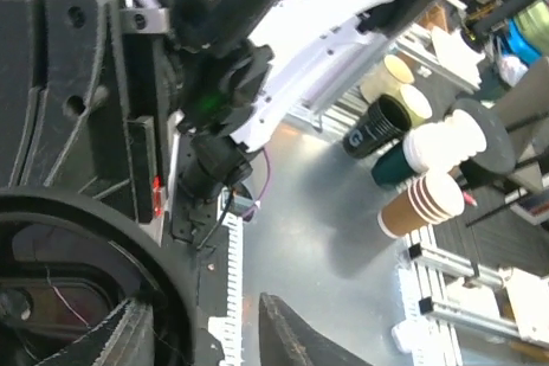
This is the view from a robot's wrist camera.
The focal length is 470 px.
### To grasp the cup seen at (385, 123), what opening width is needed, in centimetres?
The cup seen at (385, 123): about 7.3 cm.

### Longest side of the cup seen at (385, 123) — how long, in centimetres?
13.2 cm end to end.

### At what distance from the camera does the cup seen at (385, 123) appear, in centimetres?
Looks like 86.2 cm.

